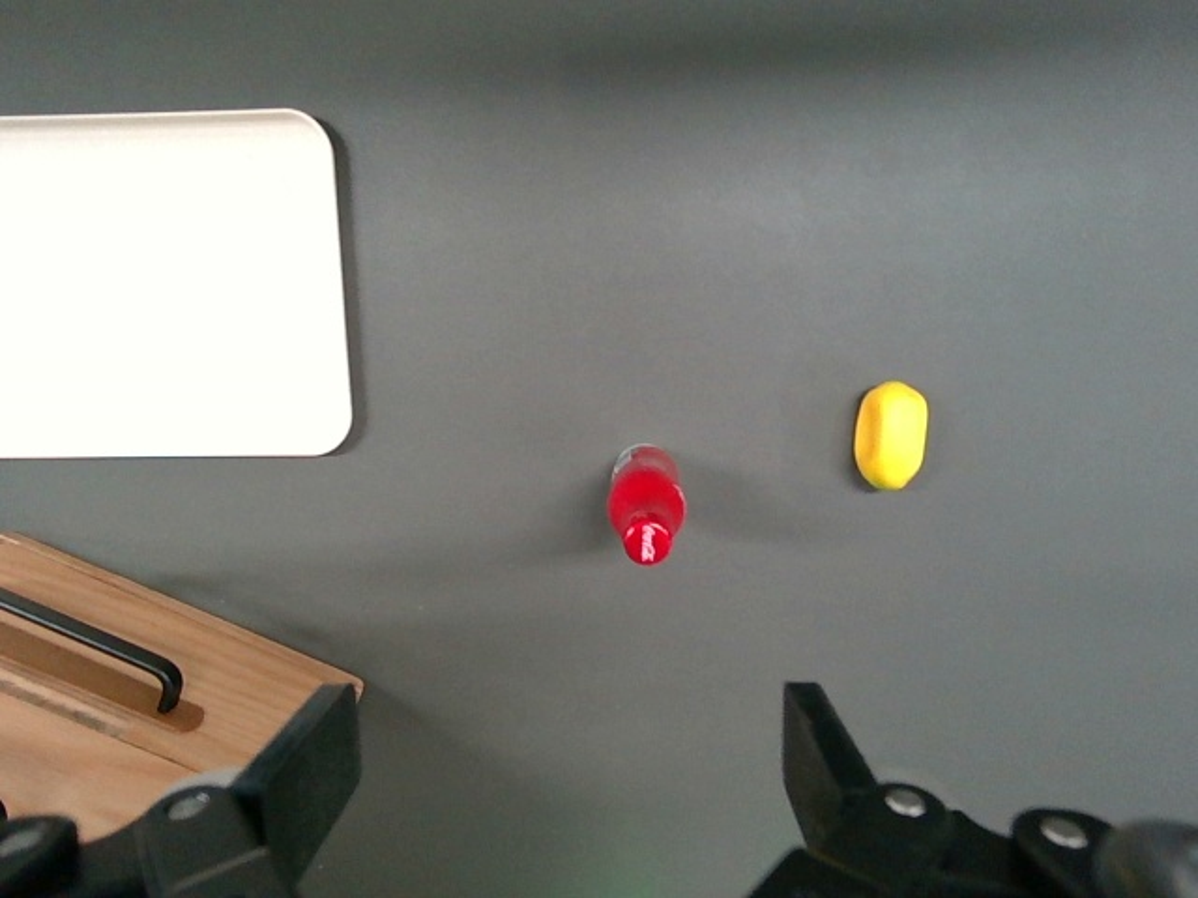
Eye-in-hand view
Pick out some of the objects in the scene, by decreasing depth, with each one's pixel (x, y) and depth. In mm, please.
1. white tray: [171, 285]; 559 mm
2. yellow object: [890, 444]; 538 mm
3. red bottle: [646, 498]; 460 mm
4. wooden drawer box: [85, 738]; 412 mm

